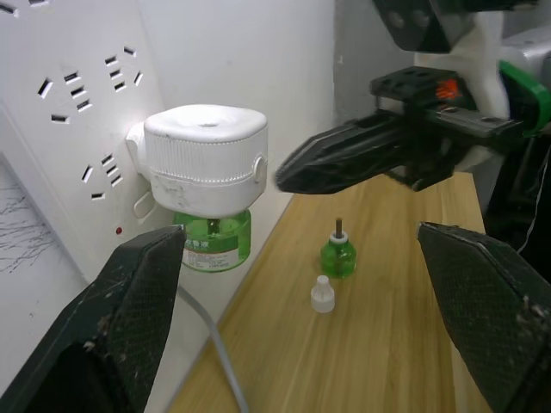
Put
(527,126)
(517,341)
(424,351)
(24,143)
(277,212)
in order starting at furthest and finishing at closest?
(277,212), (424,351), (527,126), (24,143), (517,341)

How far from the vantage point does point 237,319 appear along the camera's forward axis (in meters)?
0.38

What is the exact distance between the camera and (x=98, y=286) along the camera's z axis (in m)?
0.07

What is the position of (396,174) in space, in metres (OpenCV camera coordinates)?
(0.070, -0.015, 0.190)

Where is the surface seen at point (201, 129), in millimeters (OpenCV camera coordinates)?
(-31, -31, 146)

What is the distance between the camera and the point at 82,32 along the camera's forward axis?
0.14 meters

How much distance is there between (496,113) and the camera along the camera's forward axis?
180mm

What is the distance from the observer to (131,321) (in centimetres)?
6.6

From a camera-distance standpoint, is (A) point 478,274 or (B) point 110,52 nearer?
(A) point 478,274

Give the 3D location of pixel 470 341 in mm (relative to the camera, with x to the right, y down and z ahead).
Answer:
(45, 32, 76)

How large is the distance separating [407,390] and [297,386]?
9.9 centimetres

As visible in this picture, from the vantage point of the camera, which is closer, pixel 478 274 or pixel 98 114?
pixel 478 274

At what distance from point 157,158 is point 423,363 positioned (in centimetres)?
30.7

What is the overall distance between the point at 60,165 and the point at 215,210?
0.227ft

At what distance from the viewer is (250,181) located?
0.16 m

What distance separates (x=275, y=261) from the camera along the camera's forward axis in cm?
44.8

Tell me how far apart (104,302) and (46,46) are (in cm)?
12.0

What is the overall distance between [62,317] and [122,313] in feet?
0.04

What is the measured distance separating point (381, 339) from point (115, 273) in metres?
0.34

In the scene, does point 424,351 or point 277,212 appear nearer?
point 424,351

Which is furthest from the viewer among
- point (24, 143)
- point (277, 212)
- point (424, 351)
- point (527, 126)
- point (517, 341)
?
point (277, 212)

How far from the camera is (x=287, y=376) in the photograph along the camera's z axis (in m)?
0.32

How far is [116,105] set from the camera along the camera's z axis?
169mm
